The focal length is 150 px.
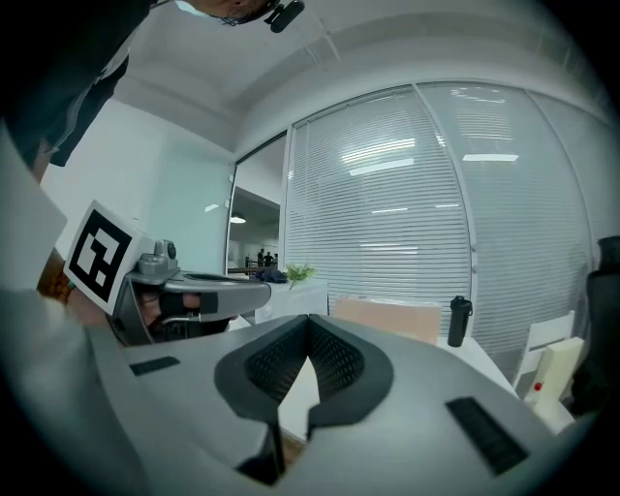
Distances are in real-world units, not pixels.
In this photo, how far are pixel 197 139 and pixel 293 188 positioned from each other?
4.771 ft

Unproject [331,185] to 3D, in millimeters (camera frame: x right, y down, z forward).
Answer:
(134, -388, 903)

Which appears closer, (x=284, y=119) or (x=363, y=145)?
(x=363, y=145)

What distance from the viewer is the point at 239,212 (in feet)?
5.77

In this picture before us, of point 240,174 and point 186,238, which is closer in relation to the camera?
point 186,238

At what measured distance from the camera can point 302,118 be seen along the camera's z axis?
106.9cm

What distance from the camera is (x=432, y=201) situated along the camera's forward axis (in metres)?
0.59

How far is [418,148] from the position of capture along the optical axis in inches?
24.76

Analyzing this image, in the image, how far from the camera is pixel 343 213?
0.84m

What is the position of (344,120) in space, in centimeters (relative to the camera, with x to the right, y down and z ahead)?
(25.3, -95.1, 90.0)

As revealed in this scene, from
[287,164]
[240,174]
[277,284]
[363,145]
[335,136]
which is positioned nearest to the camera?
[277,284]

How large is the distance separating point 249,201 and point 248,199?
1.20 inches

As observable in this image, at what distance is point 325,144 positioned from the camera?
0.96 m

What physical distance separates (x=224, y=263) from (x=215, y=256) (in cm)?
12.3

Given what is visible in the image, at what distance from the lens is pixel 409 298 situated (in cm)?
61.0

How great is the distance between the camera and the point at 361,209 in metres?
0.79

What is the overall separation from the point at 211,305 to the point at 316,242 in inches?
32.60

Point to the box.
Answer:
[387, 317]
